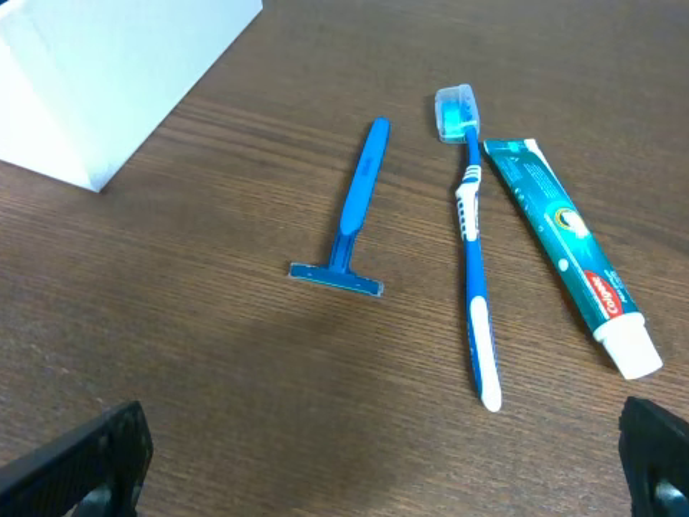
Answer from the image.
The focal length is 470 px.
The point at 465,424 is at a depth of 18.6 centimetres.
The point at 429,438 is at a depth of 18.3 centimetres.
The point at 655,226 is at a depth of 24.4 centimetres.
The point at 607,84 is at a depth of 31.0 centimetres.
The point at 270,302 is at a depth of 21.4 centimetres.
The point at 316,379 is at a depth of 19.5 centimetres.
